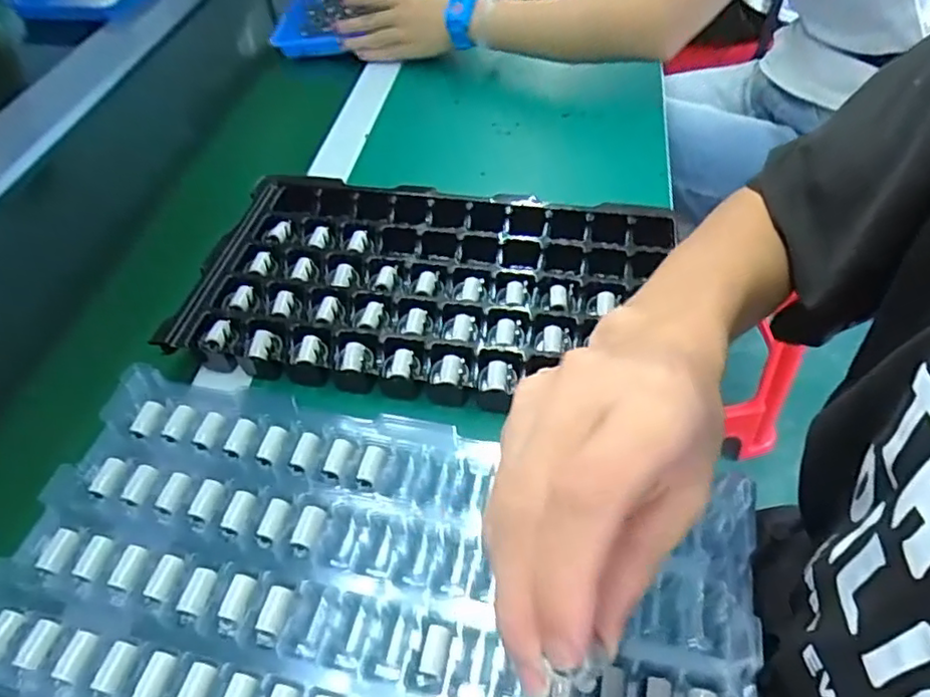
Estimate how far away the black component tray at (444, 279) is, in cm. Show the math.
Opposite edges: (152, 341), (673, 223)
True size: about 40.2 cm
Size in pixels = sqrt((673 - 152)^2 + (341 - 223)^2) = 534 px
Focal length: about 640 px
Depth = focal length * true size / size in pixels = 640 * 40.2 / 534 = 48.2 cm
